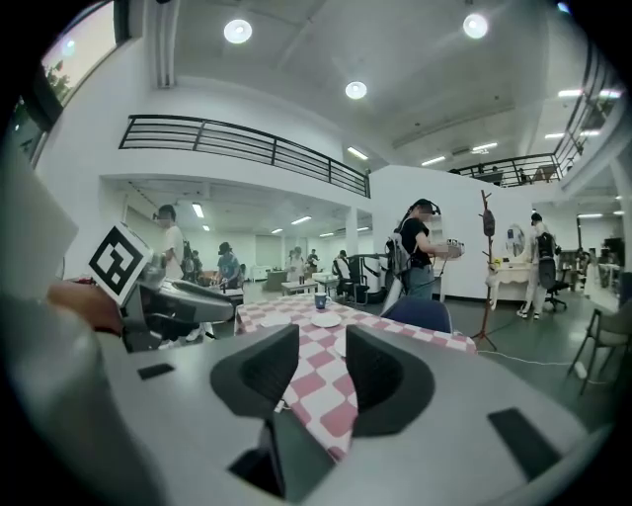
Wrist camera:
Q1. what depth is the plate located at x=324, y=320 at
I need it in cm. Roughly is fine. Spell it out.
A1. Seventy-one centimetres

Q2. Which has more distance from the camera: point x=432, y=160 or point x=458, y=278?
A2. Point x=432, y=160

Q3. Along the viewing direction, how far away is point x=393, y=197, in cm? Roughly is fine. Spell it out.
A3. Three hundred sixty-eight centimetres

Q4. Work out how far point x=386, y=230 is from the camera's viewpoint. I need it in cm. Roughly is fine. Spell it out.
A4. Three hundred eighty-five centimetres

Q5. Could you estimate how far point x=360, y=282 is from the camera, in cm? Roughly is fine. Spell it out.
A5. Three hundred five centimetres

Q6. Work out how far point x=386, y=230 is from the plate located at x=324, y=320. I need it in cm. Roughly is fine. Spell it out.
A6. Three hundred seventy-two centimetres

